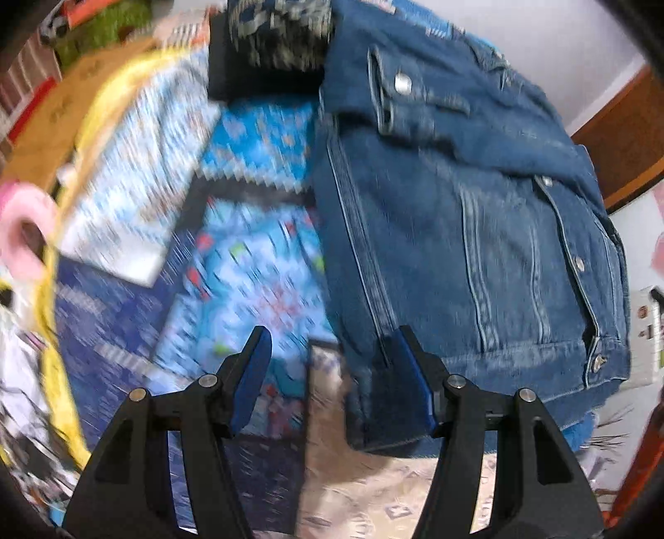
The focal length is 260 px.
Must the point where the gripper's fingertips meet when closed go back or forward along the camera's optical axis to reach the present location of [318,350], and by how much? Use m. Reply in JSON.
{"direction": "forward", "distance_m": 0.046}

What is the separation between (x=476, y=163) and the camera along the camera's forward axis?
0.20m

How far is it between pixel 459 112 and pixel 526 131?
14.7 cm

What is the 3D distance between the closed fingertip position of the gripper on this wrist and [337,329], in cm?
4.7

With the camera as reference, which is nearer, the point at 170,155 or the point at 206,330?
the point at 206,330

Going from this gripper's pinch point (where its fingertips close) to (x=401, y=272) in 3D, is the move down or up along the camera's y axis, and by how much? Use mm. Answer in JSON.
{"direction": "up", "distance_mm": 32}

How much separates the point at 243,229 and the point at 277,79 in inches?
6.98

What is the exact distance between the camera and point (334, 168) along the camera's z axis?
0.591 ft

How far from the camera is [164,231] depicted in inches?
7.89

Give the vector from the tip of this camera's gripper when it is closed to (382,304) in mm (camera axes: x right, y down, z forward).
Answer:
(29, -13, 13)

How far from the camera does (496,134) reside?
0.23m

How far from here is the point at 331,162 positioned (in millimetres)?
182

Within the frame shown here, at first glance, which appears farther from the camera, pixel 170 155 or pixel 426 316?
pixel 170 155

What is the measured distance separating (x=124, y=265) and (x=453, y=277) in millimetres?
265

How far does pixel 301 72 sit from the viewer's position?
21.4 centimetres

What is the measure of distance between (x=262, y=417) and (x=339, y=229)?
144mm

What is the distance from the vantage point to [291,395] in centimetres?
16.3

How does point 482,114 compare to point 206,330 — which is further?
point 482,114

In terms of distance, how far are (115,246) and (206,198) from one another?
0.332 feet

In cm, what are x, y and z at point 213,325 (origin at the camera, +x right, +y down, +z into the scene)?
(-8.8, 4.3, 17.1)

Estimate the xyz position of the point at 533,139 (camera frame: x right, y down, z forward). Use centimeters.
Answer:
(28.5, -18.1, 24.1)

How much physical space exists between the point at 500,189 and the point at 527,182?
0.175 ft

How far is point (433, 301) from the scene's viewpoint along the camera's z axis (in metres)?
0.14

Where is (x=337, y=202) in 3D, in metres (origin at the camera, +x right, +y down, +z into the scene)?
(0.004, -0.044, 0.172)

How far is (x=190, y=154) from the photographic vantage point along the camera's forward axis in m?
0.21

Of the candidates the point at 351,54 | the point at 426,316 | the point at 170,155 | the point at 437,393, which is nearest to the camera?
the point at 437,393

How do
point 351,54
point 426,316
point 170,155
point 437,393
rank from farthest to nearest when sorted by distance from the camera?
1. point 170,155
2. point 351,54
3. point 426,316
4. point 437,393
